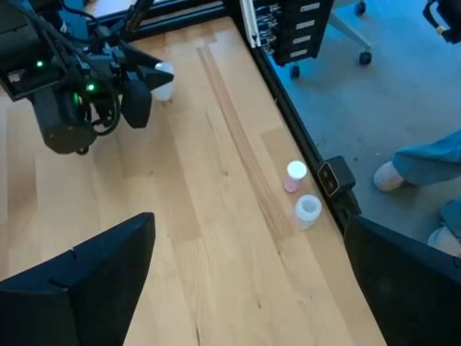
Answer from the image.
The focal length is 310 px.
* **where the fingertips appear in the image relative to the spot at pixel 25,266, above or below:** Above.
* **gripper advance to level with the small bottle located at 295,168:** 0.31 m.
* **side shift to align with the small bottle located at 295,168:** Right by 0.09 m.
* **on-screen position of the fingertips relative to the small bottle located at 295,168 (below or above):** Below.
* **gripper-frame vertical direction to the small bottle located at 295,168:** Down.
